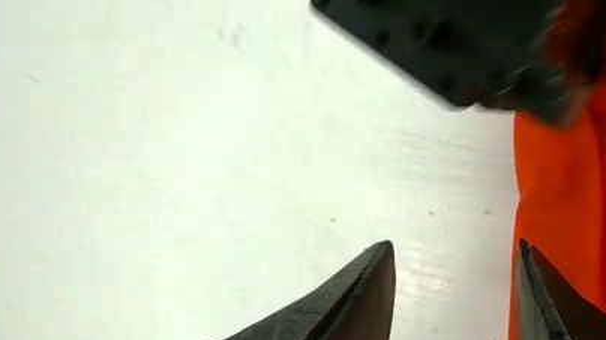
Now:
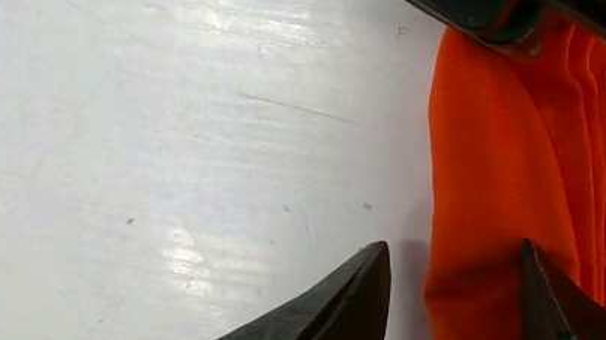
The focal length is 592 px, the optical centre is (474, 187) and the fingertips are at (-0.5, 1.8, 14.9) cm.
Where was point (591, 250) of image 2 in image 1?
out of view
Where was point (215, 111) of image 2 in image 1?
[385, 145]
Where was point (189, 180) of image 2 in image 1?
[368, 192]
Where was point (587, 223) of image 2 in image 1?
out of view
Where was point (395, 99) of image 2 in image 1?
[506, 132]
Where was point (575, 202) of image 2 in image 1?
out of view
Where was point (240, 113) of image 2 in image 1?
[402, 145]
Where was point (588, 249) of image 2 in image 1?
out of view
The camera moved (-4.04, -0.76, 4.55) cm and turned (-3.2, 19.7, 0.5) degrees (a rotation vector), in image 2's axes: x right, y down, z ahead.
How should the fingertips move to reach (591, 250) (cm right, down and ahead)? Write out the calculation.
In image 1: out of view, so can't triangulate
Depth by eye ≈ 15.2 cm
Right of the camera = (x - centre x) × depth / focal length = (591 - 474) × 15.2 / 592 = 3.0 cm
Down from the camera = (y - centre y) × depth / focal length = (250 - 187) × 15.2 / 592 = 1.6 cm
Offset = (right, down, depth) - fingertips = (3.0, 1.6, 15.2) - (-0.5, 1.8, 14.9) = (3.5, -0.2, 0.3) cm
Between the fingers? maybe
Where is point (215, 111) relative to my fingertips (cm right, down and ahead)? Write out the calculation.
In image 1: (385, 145)
Lens distortion: small
Corrected for the turn = (385, 145) rotated by (3.2, -19.7, -0.5) degrees = (154, 106)
Disparity in x = 154 - 215 = -61 px
Pixels from centre = 154 - 474 = -320 px
Depth = (focal length × move right - pixels from centre × move ahead) / disparity = (592 × (-4.04) - (-320) × 4.55) / (-61) = (-2391.68 - (-1456)) / (-61) = -935.68 / (-61) = 15.3 cm
Right of the camera = (x - centre x) × depth / focal length = (215 - 474) × 15.3 / 592 = -6.7 cm
Down from the camera = (y - centre y) × depth / focal length = (111 - 187) × 15.3 / 592 = -2.0 cm
Offset = (right, down, depth) - fingertips = (-6.7, -2.0, 15.3) - (-0.5, 1.8, 14.9) = (-6.2, -3.8, 0.4) cm
Between the fingers? no
